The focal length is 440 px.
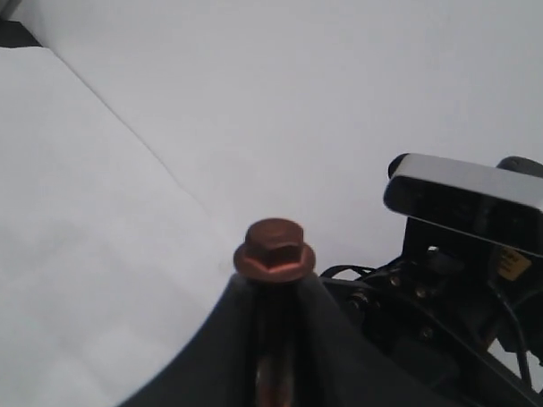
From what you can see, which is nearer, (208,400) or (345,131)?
(208,400)

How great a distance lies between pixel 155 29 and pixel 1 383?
50.5cm

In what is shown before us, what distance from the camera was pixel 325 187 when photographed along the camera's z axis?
649mm

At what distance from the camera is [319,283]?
108mm

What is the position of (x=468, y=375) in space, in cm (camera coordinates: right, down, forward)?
(7.9, 6.8, 18.3)

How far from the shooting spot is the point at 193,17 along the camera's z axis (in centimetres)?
63.4

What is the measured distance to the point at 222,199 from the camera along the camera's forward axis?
709mm

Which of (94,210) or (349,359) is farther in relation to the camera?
(94,210)

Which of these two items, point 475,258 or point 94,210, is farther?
point 94,210

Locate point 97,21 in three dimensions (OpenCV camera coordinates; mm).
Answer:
(-272, -286, 683)

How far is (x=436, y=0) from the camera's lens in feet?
1.741

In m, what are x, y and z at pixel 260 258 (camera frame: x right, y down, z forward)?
(-0.002, 0.012, 0.101)

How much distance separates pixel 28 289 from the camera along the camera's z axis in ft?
1.409

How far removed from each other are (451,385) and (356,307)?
0.048 metres

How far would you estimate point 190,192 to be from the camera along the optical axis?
0.722m

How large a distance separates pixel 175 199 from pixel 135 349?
278 mm

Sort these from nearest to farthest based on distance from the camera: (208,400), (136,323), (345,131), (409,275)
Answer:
(208,400)
(409,275)
(136,323)
(345,131)

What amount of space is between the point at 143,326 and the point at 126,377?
0.211 ft

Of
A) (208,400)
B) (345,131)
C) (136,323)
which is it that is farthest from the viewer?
(345,131)

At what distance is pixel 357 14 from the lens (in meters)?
0.564

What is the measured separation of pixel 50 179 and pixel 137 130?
21.1 centimetres

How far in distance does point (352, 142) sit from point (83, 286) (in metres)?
0.384

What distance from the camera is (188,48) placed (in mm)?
651
